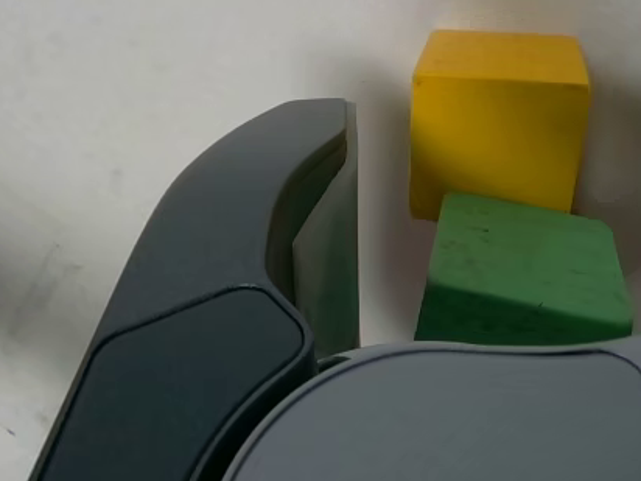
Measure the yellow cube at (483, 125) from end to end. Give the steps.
Physical size ~ 3.9 cm
Opposite edges: (411, 124), (583, 128)
Apparent size = sqrt((583 - 411)**2 + (128 - 124)**2) = 172 px
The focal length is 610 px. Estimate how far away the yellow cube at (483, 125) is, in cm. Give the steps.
Depth = focal length * physical size / apparent size = 610 * 3.9 / 172 = 13.8 cm
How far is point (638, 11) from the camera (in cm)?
15.5
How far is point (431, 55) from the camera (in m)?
0.15
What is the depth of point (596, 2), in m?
0.16
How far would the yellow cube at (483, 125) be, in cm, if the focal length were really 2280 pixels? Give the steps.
Depth = focal length * physical size / apparent size = 2280 * 3.9 / 172 = 51.7 cm
